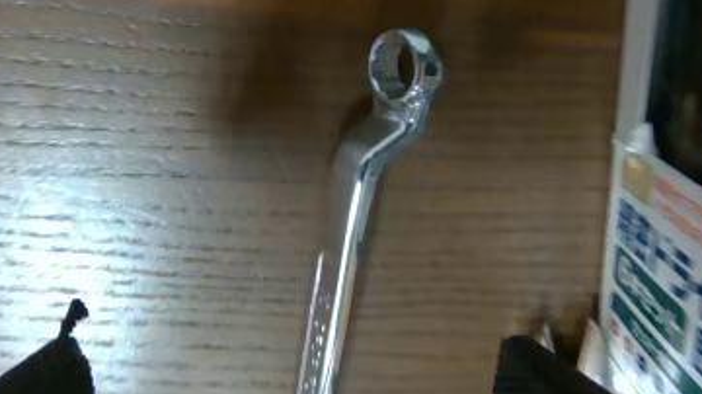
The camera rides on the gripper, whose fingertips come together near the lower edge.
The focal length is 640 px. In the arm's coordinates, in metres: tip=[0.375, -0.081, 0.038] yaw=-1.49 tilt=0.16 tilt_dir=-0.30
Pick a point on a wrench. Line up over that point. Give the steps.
Wrench: at (404, 65)
Going straight down, the gripper lands at: (276, 246)
Offset right in the picture: about 0.025 m
Offset up in the picture: about 0.042 m
Picture right, in the arm's axes = (cos(yaw), sin(yaw)) = (cos(-1.49), sin(-1.49)) = (0.081, -0.997)
Picture up, in the arm's axes = (-sin(yaw), cos(yaw)) = (0.997, 0.081)
Move = offset right * picture right + offset up * picture up = 0.025 * (0.081, -0.997) + 0.042 * (0.997, 0.081) = (0.044, -0.022) m
New position = tip + move = (0.375, -0.081) + (0.044, -0.022) = (0.419, -0.103) m
Length of the move = sqrt(0.044^2 + (-0.022)^2) = 0.049 m
Lined up already (within 0.02 m)? 0.049 >= 0.02, so no
